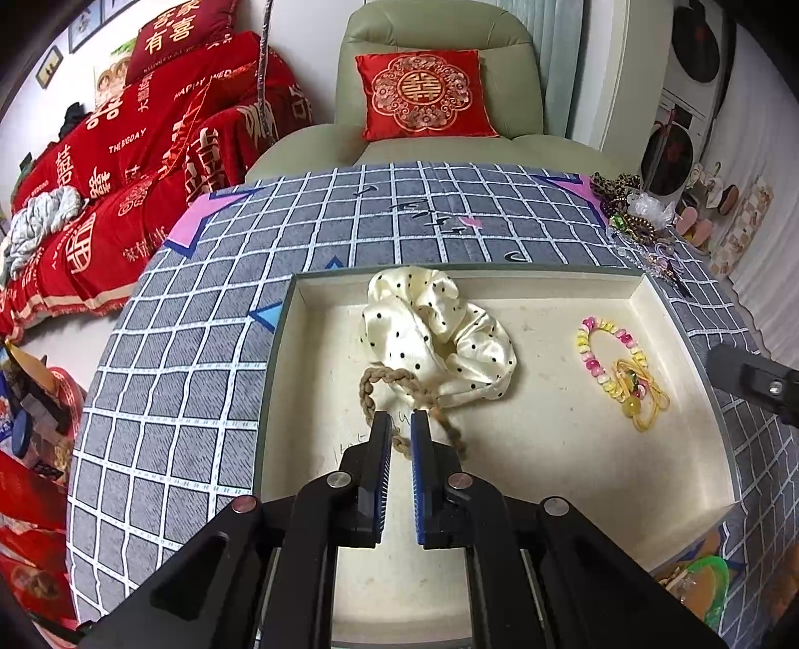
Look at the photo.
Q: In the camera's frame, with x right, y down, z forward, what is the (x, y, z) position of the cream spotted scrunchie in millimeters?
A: (7, -8, 150)
